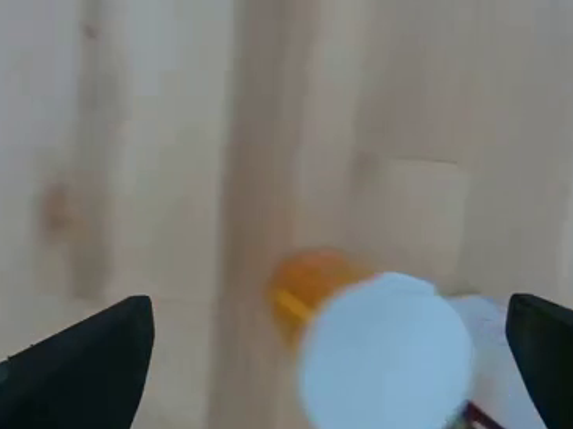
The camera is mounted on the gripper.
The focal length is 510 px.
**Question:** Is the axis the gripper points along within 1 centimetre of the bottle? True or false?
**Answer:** False

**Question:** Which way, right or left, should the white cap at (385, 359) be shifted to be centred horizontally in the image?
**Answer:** Left

